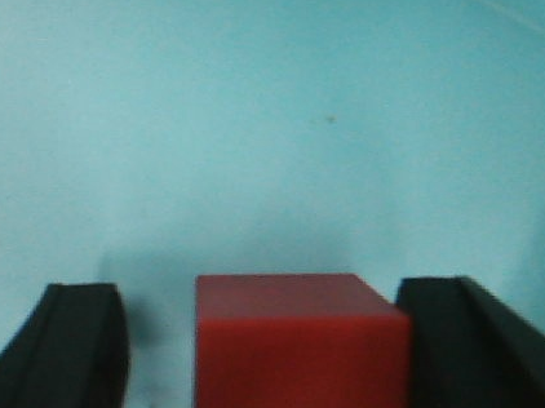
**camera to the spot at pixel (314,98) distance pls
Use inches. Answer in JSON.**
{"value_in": 5.7}

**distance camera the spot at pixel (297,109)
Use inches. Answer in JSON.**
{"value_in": 5.7}

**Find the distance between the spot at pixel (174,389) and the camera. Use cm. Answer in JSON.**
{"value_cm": 14.5}

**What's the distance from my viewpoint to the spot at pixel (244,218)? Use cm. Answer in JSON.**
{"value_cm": 14.4}

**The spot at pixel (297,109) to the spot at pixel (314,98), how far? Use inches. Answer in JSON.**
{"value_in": 0.2}

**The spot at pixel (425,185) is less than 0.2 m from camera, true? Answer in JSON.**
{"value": true}

